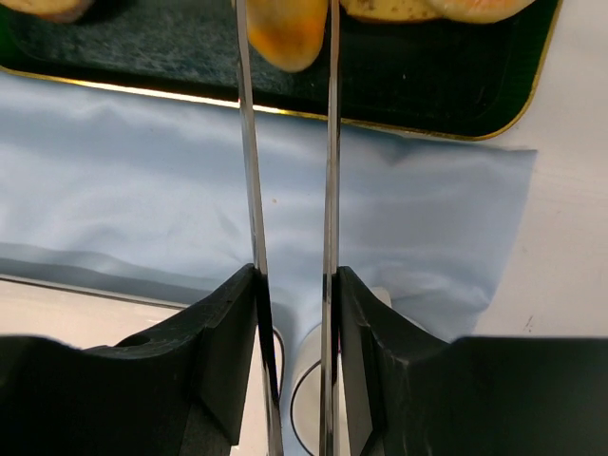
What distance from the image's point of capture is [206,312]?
9.5 cm

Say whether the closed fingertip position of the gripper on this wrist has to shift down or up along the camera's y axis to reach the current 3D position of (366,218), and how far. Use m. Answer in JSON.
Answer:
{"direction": "up", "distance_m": 0.024}

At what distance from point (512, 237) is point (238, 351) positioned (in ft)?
0.627

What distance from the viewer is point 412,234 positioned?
0.231 meters

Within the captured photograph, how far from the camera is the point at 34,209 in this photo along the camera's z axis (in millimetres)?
248

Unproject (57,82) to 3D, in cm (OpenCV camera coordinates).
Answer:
(-14.6, -8.2, 21.1)

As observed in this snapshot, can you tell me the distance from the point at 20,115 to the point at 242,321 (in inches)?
8.30

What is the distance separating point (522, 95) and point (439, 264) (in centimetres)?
10.8

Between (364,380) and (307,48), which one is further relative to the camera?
(307,48)

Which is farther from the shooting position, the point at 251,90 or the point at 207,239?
the point at 207,239

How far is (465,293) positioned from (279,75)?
0.181 meters

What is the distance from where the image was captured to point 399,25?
0.670 feet

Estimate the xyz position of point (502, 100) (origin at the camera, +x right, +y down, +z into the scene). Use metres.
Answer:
(0.107, -0.071, 0.209)

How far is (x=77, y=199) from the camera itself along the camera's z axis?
9.58 inches

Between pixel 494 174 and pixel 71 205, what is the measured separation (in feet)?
0.875

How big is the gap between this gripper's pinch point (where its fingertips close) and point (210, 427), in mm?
75

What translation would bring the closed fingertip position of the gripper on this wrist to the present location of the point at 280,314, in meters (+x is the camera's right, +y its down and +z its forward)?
(-0.016, 0.043, 0.109)

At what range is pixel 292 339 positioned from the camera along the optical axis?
0.846 ft

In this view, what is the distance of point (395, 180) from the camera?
219 millimetres

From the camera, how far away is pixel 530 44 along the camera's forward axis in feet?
0.645

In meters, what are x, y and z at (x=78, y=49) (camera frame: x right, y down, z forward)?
(-0.137, -0.103, 0.216)

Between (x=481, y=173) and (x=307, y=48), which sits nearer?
(x=307, y=48)

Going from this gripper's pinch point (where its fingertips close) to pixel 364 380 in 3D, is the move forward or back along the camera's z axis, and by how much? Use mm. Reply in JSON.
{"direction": "back", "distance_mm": 81}

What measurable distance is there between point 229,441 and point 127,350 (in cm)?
4.9

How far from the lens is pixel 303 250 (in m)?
0.244

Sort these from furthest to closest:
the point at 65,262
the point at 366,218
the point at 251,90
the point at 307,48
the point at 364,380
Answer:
the point at 65,262
the point at 366,218
the point at 251,90
the point at 307,48
the point at 364,380

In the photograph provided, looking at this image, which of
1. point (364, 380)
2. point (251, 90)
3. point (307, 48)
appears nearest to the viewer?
point (364, 380)
